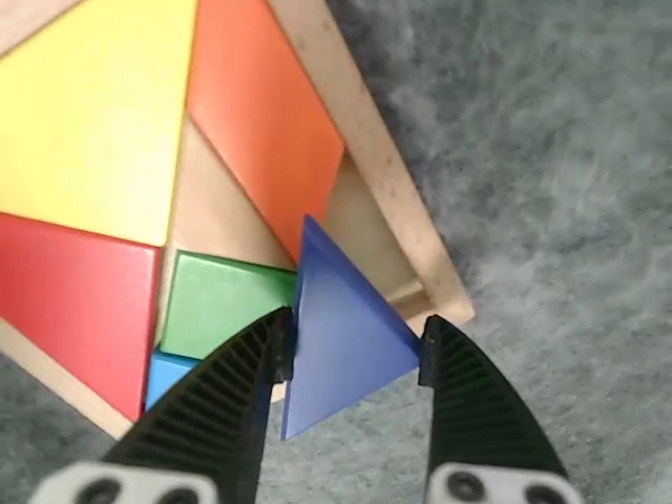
Depth-wise, the dark blue triangle seen at (336, 315) or point (634, 471): which comes first? The dark blue triangle seen at (336, 315), I think.
In this picture, how far from the camera is point (597, 324) (m)? Close to 0.151 meters.
Say which is more distant from the camera: point (207, 75) or point (263, 290). The farther one is point (263, 290).
